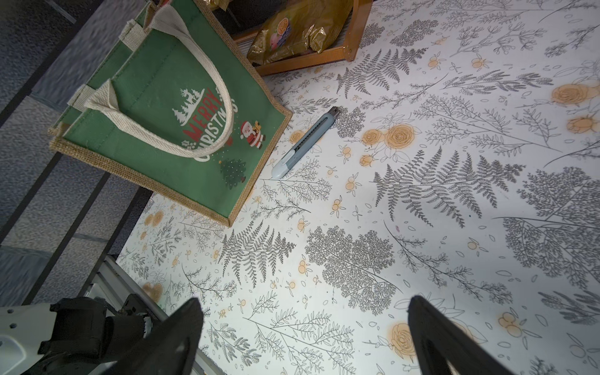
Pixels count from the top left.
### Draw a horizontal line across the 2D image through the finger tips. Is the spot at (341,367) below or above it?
below

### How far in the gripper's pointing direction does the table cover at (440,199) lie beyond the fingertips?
16.0 centimeters

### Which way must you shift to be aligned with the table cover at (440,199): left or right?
right

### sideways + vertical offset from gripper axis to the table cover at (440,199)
16.4 centimeters to the right and 3.6 centimeters down

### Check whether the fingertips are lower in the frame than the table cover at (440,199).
yes

